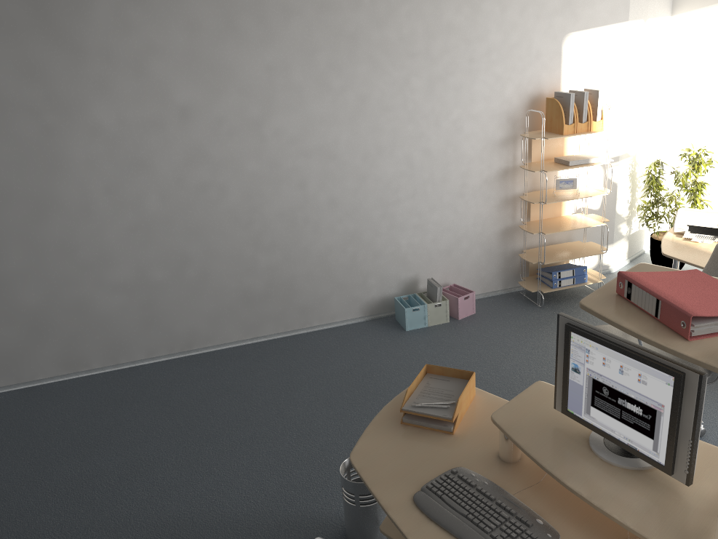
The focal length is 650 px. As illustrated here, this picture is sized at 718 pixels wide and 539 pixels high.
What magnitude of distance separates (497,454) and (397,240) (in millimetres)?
2912

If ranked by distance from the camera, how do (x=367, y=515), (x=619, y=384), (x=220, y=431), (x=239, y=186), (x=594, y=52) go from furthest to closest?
(x=594, y=52) > (x=239, y=186) > (x=220, y=431) > (x=367, y=515) > (x=619, y=384)

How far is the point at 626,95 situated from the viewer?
536 centimetres

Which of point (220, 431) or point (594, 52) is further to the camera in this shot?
point (594, 52)

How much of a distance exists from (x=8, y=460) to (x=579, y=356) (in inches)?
134

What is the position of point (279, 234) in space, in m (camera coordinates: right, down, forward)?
(-0.60, -0.26, 4.87)

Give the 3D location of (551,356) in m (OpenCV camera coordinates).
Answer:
(1.35, 0.61, 4.52)

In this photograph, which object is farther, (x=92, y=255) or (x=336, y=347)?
(x=336, y=347)

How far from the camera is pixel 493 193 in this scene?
17.3 ft

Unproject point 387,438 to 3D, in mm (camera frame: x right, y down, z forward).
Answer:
(113, 671, 2557)

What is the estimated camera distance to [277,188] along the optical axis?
15.6 feet

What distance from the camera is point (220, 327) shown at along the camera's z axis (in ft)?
16.3

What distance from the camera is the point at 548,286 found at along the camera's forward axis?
210 inches

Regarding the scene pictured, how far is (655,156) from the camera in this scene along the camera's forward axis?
6015mm

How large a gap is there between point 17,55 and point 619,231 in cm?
492

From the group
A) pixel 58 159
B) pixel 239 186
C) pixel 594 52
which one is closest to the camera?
pixel 58 159

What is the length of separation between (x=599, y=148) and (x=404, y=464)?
13.0 feet

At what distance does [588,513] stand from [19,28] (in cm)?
409

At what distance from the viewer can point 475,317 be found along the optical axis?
5.19m

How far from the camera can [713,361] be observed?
59.6 inches

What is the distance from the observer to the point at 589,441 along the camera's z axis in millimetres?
2178

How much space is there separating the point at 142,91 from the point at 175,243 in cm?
107
